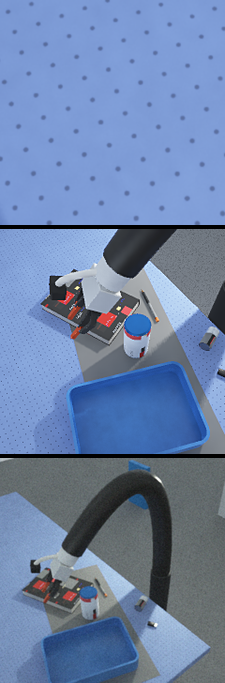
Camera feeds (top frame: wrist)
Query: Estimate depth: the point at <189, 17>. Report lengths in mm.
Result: The point at <189, 17> sits about 285mm away.
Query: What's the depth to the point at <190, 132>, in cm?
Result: Around 26cm.
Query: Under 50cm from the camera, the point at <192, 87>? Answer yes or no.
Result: Yes.
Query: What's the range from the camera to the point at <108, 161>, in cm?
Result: The depth is 26cm.
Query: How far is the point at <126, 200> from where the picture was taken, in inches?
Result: About 10in.
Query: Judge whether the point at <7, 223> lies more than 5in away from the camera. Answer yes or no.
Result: Yes.
